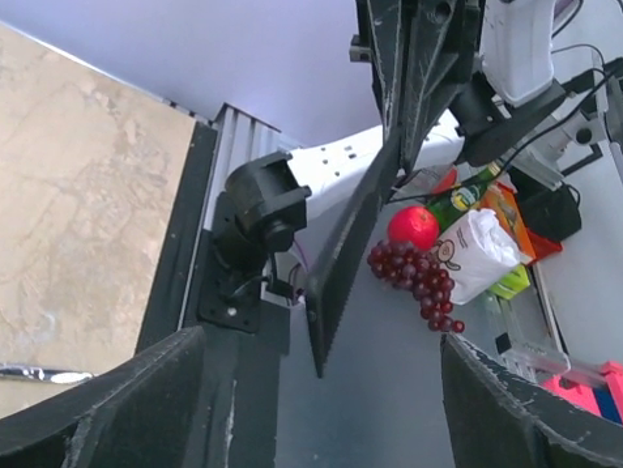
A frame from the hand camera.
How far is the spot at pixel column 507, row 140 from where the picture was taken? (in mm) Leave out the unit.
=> 560
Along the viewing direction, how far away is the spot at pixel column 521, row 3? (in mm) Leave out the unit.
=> 398
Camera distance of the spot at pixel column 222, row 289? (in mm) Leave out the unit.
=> 578
